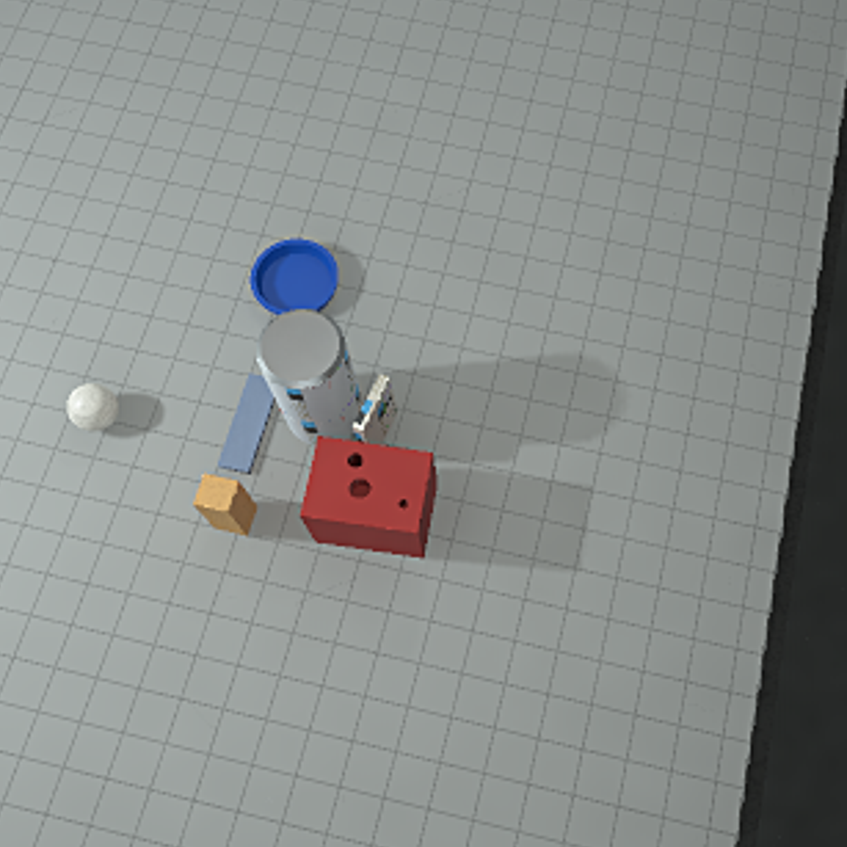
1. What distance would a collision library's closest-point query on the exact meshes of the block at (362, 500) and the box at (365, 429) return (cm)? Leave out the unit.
1.0
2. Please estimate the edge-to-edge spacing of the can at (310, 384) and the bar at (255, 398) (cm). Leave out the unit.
1.2
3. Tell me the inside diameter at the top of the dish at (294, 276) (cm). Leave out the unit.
6.8
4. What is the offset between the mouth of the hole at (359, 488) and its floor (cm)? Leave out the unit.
1.7
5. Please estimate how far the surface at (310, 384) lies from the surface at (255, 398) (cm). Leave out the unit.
13.8
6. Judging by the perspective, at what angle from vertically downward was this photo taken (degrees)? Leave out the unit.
23
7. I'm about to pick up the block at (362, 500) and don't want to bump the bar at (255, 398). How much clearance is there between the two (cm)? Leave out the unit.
6.5
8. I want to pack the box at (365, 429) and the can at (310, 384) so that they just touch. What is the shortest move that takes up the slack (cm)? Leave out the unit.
1.4
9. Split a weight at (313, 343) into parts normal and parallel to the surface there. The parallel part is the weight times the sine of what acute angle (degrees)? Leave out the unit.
0
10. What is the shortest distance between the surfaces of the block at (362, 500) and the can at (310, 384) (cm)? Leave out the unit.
1.8
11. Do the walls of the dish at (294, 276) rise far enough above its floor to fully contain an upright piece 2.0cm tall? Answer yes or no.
no
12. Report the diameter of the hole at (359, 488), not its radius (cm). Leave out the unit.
1.6
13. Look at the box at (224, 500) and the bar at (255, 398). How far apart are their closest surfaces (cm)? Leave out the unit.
2.5
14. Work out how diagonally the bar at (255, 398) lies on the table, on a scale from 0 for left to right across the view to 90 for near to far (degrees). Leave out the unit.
75
